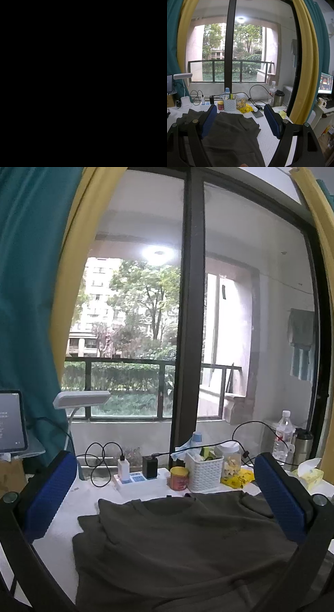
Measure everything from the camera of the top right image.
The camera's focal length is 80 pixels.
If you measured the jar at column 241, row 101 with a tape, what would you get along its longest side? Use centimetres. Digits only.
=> 11.5
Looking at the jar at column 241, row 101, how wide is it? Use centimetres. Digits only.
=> 6.6
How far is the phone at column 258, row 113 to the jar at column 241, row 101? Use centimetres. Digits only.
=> 16.1
